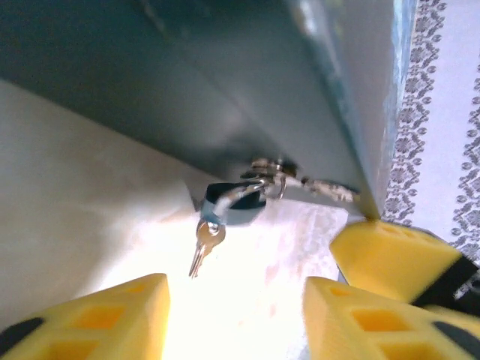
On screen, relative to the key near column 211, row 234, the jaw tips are lower.
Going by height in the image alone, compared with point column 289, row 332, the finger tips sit higher.
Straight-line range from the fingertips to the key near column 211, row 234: 6.0 centimeters.
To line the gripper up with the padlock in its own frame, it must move 0.6 centimeters up.
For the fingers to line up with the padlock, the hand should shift 0.3 centimeters to the right.
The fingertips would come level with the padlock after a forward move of 3.9 centimeters.
